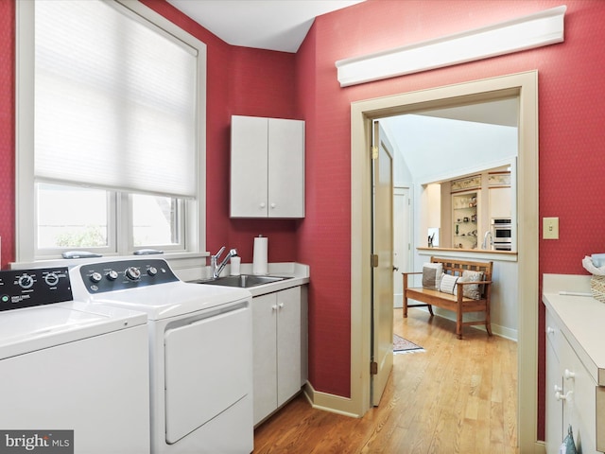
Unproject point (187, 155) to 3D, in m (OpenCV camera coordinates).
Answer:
(-0.80, -0.50, 2.53)

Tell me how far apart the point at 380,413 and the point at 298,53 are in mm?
2793

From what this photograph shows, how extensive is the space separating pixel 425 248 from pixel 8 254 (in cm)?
547

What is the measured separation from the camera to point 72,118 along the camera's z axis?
1858 mm

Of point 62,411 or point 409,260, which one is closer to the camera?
point 62,411

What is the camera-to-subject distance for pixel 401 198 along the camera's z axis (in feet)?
21.1

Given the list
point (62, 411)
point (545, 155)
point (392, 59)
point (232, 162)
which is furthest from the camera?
point (232, 162)

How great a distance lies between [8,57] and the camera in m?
1.62

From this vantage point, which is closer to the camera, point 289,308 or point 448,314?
point 289,308

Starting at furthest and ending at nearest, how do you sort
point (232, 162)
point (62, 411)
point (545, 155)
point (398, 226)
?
point (398, 226) > point (232, 162) > point (545, 155) > point (62, 411)

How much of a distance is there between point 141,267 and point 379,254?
1569 millimetres

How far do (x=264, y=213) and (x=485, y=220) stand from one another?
6.19 meters

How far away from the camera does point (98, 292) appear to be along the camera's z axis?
168cm

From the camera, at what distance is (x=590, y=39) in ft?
5.86

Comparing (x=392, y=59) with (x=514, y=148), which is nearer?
(x=392, y=59)

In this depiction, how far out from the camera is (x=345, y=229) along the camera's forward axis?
244 centimetres

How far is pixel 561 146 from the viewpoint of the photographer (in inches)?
72.8

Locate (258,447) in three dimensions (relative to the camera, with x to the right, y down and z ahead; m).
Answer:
(-0.24, 1.23, 2.02)

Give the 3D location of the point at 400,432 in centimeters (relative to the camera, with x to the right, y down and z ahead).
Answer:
(59, 125, 220)

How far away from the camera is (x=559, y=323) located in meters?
1.35

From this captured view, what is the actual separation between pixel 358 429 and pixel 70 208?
2.12m

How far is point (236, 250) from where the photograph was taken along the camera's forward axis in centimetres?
287

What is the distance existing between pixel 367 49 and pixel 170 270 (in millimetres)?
1852
